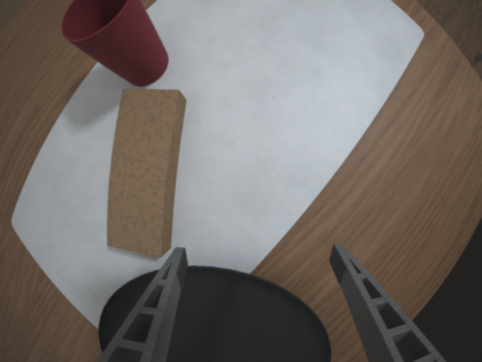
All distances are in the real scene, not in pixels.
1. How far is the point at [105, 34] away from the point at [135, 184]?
127 mm.
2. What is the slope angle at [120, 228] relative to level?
0°.
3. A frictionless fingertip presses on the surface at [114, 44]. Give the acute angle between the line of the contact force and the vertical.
89°.
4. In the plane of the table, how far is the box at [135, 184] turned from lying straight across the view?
84°.
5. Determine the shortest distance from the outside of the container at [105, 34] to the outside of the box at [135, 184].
12 mm.
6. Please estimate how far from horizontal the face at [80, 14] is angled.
89°.
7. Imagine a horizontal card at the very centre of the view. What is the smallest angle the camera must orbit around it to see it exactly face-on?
1°.
